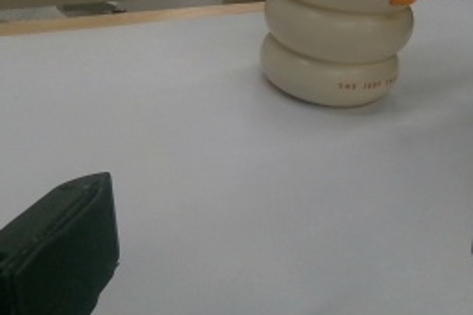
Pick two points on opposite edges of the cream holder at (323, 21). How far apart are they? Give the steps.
True span ≈ 9.6 cm
Endpoints: (266, 16), (412, 30)
Span in pixels = √((412 − 266)² + (30 − 16)²) = 147 px
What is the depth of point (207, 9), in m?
0.47
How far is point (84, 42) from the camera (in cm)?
33.1
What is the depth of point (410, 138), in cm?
25.5
